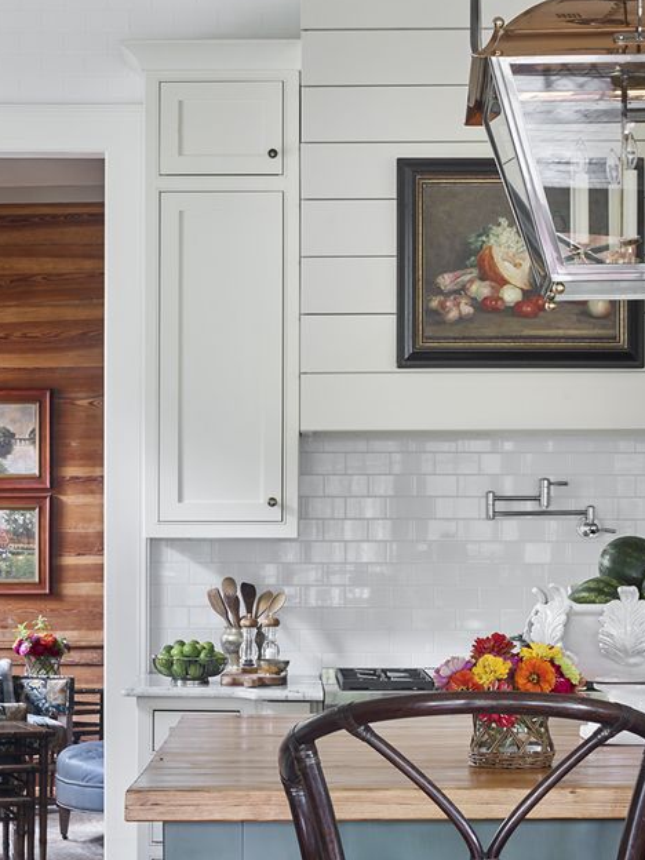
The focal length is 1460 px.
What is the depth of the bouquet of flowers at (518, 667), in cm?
218.4
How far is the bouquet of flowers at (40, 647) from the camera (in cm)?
730.5
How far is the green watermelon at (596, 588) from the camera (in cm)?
387.3
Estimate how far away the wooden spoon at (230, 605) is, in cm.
460.9
